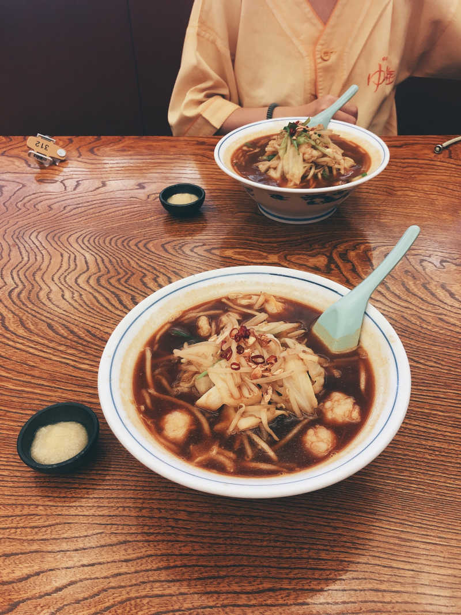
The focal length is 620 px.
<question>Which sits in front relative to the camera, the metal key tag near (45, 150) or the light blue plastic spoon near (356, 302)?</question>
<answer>The light blue plastic spoon</answer>
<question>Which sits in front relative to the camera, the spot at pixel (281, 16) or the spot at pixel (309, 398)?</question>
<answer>The spot at pixel (309, 398)</answer>
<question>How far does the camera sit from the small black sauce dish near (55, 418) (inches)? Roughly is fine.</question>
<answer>18 inches</answer>
